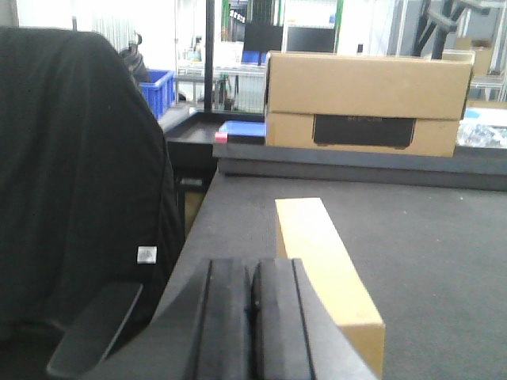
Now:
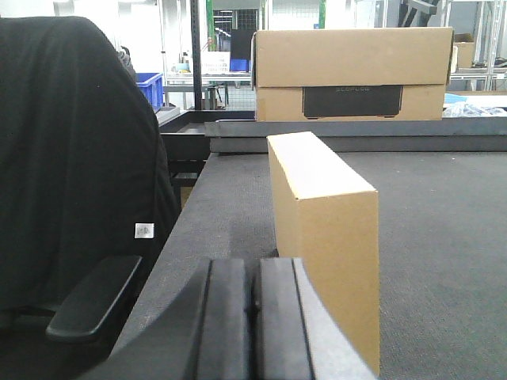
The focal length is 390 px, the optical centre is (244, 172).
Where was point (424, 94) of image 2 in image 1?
[437, 128]
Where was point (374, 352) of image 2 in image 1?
out of view
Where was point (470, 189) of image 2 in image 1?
[476, 242]
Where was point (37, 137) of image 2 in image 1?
[45, 154]
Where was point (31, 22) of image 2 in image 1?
[44, 37]
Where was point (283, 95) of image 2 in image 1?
[295, 120]
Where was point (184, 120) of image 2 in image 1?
[193, 120]
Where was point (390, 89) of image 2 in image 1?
[402, 122]
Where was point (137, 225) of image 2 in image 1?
[140, 248]
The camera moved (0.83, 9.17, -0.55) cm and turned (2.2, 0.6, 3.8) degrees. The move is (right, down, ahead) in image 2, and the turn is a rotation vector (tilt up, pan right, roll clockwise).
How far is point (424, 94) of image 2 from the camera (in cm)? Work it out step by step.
Match in image 1: (437, 128)
Lens distortion: small
Without the rotation = (437, 128) rotated by (-2.2, -0.6, -3.8) degrees = (428, 131)
Parallax in y = 131 − 94 = 37 px
Pixels from centre = 131 − 172 = -41 px
Depth = (focal length × move down − pixels from centre × move ahead) ÷ parallax = (390 × 9.17 − (-41) × (-0.55)) ÷ 37 = (3576.3 − 22.55) ÷ 37 = 3553.75 ÷ 37 = 96.0 cm
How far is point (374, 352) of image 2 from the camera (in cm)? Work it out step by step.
Match in image 1: out of view, so can't triangulate
Depth ≈ 29.2 cm
